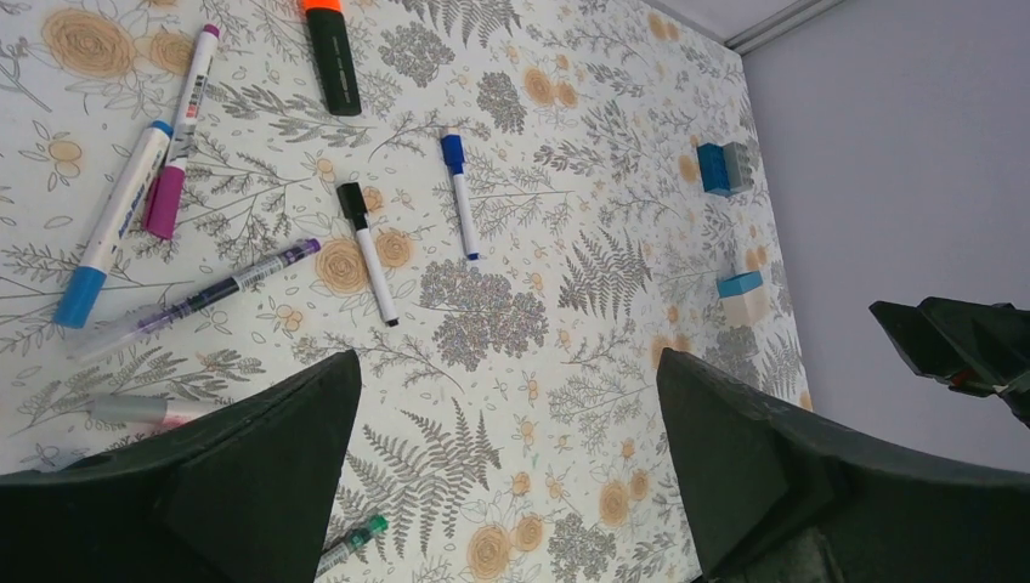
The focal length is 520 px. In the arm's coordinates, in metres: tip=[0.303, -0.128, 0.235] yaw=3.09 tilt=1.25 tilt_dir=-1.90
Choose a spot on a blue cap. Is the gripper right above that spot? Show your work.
Blue cap: pixel (88, 278)
Spot straight below the gripper: (276, 404)
Error right in the picture: about -0.102 m
Error up in the picture: about 0.056 m
Picture right, in the arm's axes = (cos(yaw), sin(yaw)) = (cos(3.09), sin(3.09)) = (-0.999, 0.052)
Picture up, in the arm's axes = (-sin(yaw), cos(yaw)) = (-0.052, -0.999)
Move = error right * picture right + error up * picture up = -0.102 * (-0.999, 0.052) + 0.056 * (-0.052, -0.999) = (0.099, -0.061) m
Goal = tip + move = (0.303, -0.128) + (0.099, -0.061) = (0.402, -0.189) m
Length of the move = sqrt(0.099^2 + (-0.061)^2) = 0.116 m
Lined up (within 0.02 m)? 0.116 >= 0.02, so no
